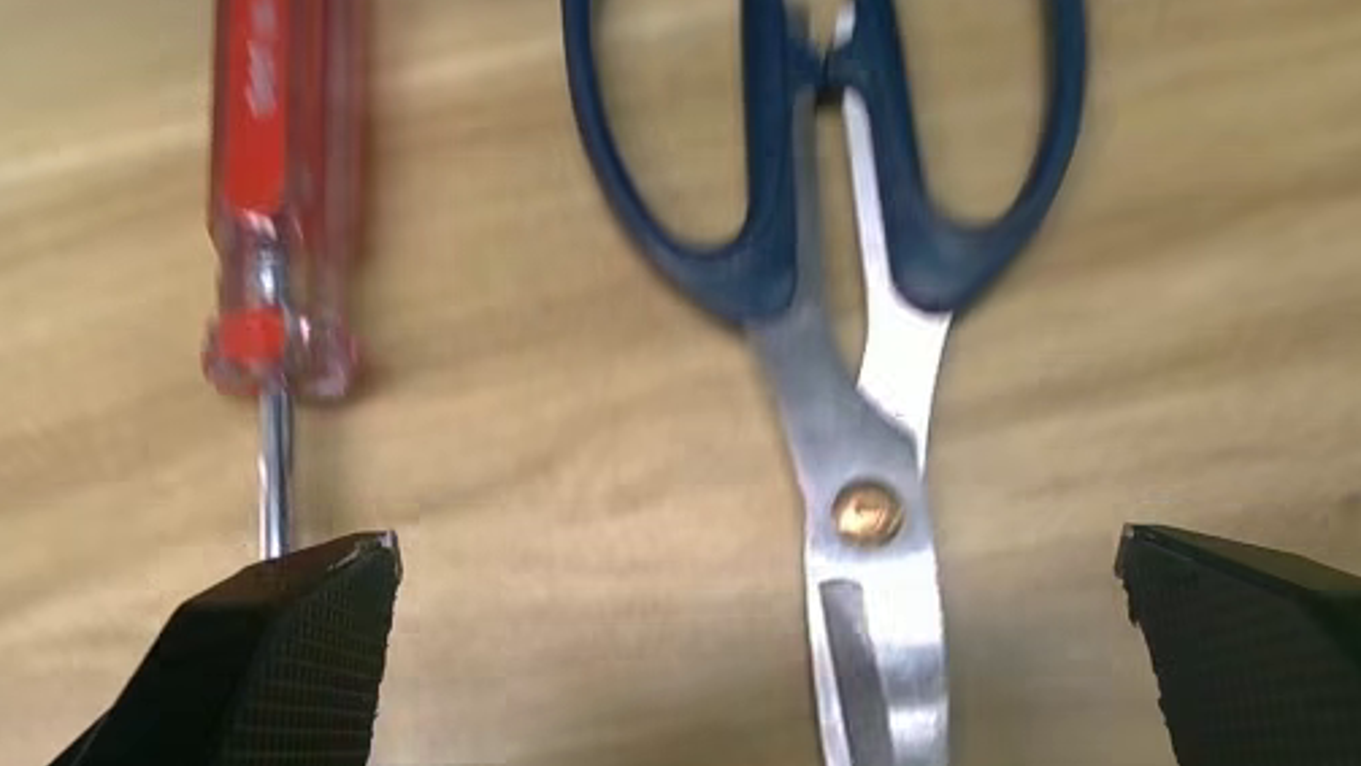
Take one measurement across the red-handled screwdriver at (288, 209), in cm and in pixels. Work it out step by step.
True size: about 2.2 cm
Opposite edges: (209, 207), (357, 212)
Size in pixels = sqrt((357 - 209)^2 + (212 - 207)^2) = 148 px
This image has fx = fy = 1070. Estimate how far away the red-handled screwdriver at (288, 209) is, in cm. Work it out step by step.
Depth = focal length * true size / size in pixels = 1070 * 2.2 / 148 = 15.9 cm
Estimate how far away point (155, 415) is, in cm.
17.6
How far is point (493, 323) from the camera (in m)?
0.17
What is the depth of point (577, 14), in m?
0.18
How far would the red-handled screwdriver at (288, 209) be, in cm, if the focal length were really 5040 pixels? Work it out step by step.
Depth = focal length * true size / size in pixels = 5040 * 2.2 / 148 = 74.9 cm
